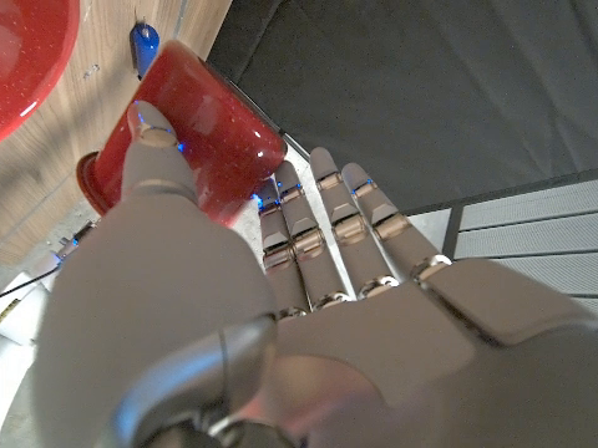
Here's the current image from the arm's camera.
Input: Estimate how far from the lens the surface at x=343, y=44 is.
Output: Roughly 0.696m from the viewpoint.
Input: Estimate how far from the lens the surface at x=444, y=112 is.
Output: Roughly 0.711m from the viewpoint.
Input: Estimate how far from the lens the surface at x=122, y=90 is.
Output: Roughly 0.494m from the viewpoint.
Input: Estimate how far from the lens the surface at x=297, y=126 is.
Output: Roughly 0.994m from the viewpoint.
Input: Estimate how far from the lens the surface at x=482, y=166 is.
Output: Roughly 0.779m from the viewpoint.
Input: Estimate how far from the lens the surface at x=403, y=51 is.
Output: Roughly 0.645m from the viewpoint.
